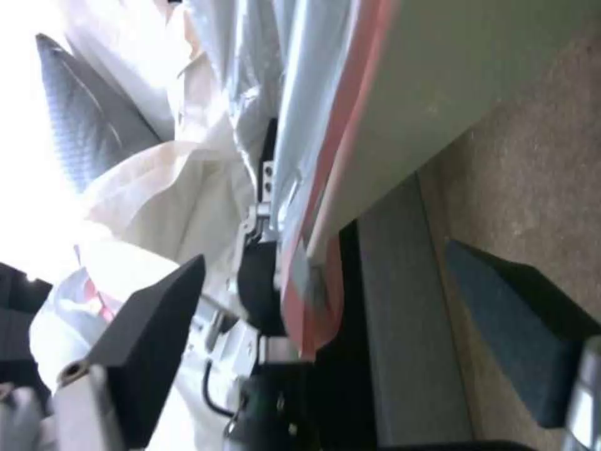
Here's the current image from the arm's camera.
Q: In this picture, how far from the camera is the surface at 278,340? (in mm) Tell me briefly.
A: I'd say 209 mm.
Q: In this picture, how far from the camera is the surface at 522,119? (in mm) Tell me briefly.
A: I'd say 465 mm.
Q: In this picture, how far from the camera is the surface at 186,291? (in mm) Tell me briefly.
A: I'd say 110 mm.
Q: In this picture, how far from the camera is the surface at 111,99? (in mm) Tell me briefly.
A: I'd say 627 mm.
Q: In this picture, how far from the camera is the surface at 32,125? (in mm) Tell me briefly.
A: I'd say 604 mm.
